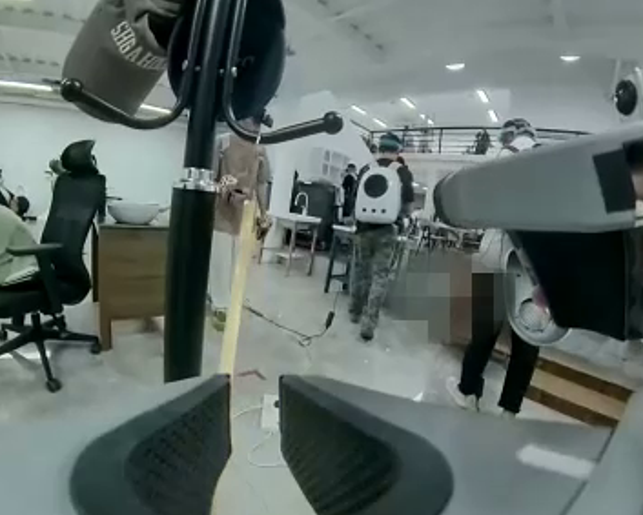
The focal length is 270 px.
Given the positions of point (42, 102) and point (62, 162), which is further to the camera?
point (42, 102)

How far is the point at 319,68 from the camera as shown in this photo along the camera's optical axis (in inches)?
127.94

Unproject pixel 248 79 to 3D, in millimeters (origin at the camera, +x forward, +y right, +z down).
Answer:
(305, -85, -231)

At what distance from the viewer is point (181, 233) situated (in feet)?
0.857

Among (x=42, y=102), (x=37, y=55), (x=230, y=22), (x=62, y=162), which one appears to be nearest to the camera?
(x=230, y=22)

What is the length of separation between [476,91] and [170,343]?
465.9 centimetres

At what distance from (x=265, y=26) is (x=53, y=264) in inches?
59.25

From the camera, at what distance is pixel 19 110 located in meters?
2.635

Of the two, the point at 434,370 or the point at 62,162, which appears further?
the point at 434,370

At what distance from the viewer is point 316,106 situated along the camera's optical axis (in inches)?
164.13

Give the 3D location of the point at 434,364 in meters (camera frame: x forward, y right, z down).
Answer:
(2.032, 0.874, 0.809)

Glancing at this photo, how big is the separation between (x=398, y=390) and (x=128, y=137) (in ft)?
16.886

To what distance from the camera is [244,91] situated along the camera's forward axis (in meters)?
0.301

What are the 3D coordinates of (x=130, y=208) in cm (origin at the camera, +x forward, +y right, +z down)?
(123.6, -101.9, -26.5)

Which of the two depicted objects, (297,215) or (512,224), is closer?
(512,224)

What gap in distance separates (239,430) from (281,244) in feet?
10.360

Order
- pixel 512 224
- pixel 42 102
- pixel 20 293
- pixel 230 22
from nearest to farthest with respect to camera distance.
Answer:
pixel 512 224 < pixel 230 22 < pixel 20 293 < pixel 42 102

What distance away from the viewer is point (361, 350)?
207.1 centimetres

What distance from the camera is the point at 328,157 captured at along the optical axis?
469.6 cm

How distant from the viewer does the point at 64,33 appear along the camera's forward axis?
5.738 feet

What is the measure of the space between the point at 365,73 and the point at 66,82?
395.1cm

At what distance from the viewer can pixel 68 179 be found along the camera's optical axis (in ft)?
3.614

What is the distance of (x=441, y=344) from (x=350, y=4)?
327.1 cm
